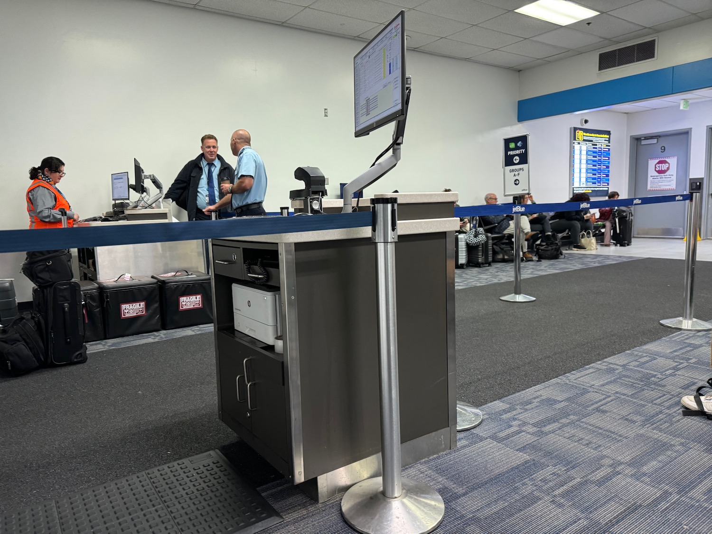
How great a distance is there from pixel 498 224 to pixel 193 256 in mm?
4716

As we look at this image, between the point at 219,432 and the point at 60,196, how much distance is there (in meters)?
3.15

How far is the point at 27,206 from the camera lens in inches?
183

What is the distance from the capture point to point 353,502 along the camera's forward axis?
4.99 ft

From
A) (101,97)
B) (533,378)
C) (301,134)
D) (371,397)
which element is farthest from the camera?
(301,134)

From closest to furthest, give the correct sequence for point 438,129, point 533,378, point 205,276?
point 533,378 → point 205,276 → point 438,129

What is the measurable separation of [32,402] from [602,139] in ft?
37.8

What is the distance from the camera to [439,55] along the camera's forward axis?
7969 millimetres

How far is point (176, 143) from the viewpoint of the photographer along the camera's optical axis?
5.62 meters

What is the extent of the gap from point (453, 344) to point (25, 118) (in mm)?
4898

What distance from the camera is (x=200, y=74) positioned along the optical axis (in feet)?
18.7

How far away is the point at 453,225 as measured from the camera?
178 cm

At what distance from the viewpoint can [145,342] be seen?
3670 millimetres

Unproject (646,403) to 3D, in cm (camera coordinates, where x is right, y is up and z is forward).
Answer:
(126, -59, 219)

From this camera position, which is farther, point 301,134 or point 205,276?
point 301,134

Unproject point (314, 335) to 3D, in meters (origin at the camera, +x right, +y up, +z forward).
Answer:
(-0.12, -0.21, 1.52)

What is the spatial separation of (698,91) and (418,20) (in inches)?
191

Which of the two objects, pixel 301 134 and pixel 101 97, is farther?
pixel 301 134

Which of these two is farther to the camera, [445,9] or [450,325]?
[445,9]

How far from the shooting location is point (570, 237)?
30.0 ft

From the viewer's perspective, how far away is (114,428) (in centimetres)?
217

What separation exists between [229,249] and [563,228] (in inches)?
318

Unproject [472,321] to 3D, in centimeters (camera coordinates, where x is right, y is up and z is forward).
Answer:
(90, -42, 392)
